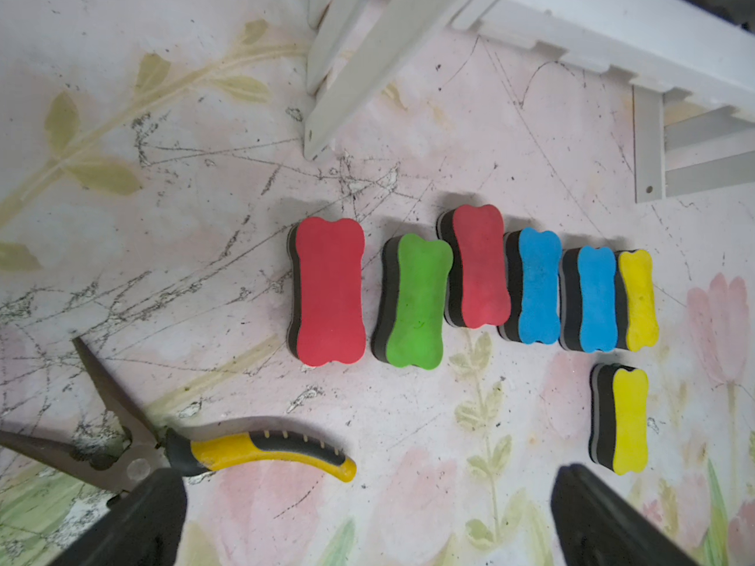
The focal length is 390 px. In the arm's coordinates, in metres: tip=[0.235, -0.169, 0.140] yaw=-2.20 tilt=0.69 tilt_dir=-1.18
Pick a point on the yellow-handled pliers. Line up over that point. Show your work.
Yellow-handled pliers: pixel (264, 449)
Going straight down, the gripper lands at: (275, 391)
Error right in the image ≈ -0.007 m
Error up in the image ≈ -0.023 m
Image right, in the arm's axes = (cos(yaw), sin(yaw)) = (cos(-2.20), sin(-2.20)) = (-0.589, -0.808)
Image up, in the arm's axes = (-sin(yaw), cos(yaw)) = (0.808, -0.589)
Move = error right × image right + error up × image up = -0.007 × (-0.589, -0.808) + (-0.023) × (0.808, -0.589) = (-0.014, 0.019) m
Goal = tip + move = (0.235, -0.169) + (-0.014, 0.019) = (0.221, -0.150) m
Length of the move = √((-0.014)² + 0.019²) = 0.024 m
Already lined up (within 0.02 m)? 0.024 ≥ 0.02, so no
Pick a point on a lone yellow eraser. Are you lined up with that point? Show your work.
Lone yellow eraser: pixel (628, 419)
Going straight down, the gripper lands at: (275, 391)
Error right in the image ≈ 0.256 m
Error up in the image ≈ -0.036 m
Image right, in the arm's axes = (cos(yaw), sin(yaw)) = (cos(-2.20), sin(-2.20)) = (-0.589, -0.808)
Image up, in the arm's axes = (-sin(yaw), cos(yaw)) = (0.808, -0.589)
Move = error right × image right + error up × image up = 0.256 × (-0.589, -0.808) + (-0.036) × (0.808, -0.589) = (-0.180, -0.186) m
Goal = tip + move = (0.235, -0.169) + (-0.180, -0.186) = (0.055, -0.355) m
Length of the move = √((-0.180)² + (-0.186)²) = 0.259 m
Lined up (within 0.02 m)? 0.259 ≥ 0.02, so no
